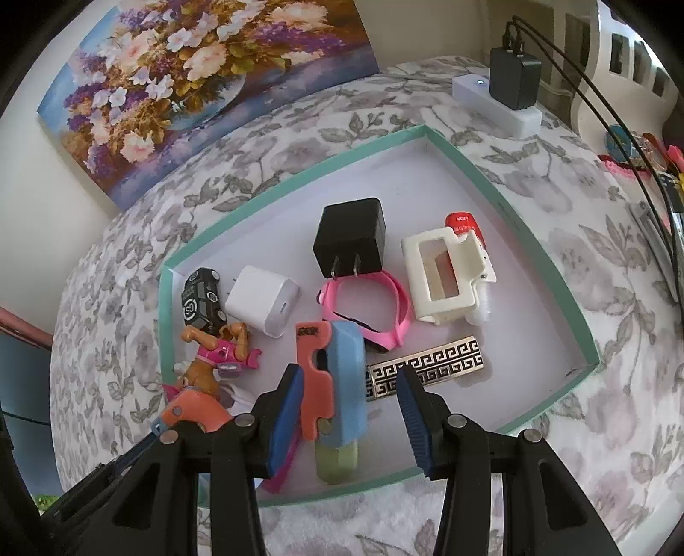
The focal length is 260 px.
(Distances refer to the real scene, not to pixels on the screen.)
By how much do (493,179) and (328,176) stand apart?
14.8 centimetres

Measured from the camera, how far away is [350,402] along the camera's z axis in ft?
0.418

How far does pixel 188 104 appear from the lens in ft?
0.932

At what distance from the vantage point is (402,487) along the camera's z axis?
0.434 feet

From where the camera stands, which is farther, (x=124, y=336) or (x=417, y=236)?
(x=124, y=336)

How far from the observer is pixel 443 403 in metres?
0.091

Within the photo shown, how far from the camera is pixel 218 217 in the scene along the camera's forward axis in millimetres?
262

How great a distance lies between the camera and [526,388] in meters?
0.130

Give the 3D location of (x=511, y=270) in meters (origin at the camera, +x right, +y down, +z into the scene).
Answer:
(0.114, -0.022, 0.157)

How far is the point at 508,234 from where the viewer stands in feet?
0.523

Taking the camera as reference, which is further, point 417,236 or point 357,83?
point 357,83

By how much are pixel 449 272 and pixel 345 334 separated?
69 millimetres

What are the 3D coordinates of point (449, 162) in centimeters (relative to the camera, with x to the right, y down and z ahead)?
(8.8, -11.8, 18.9)

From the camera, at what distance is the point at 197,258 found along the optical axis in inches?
9.27

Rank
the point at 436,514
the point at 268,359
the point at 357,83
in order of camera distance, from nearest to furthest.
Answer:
the point at 436,514, the point at 268,359, the point at 357,83

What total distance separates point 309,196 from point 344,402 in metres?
0.179

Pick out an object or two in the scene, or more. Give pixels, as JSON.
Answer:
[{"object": "pink strip", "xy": [280, 470]}]

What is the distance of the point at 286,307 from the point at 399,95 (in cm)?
30.9
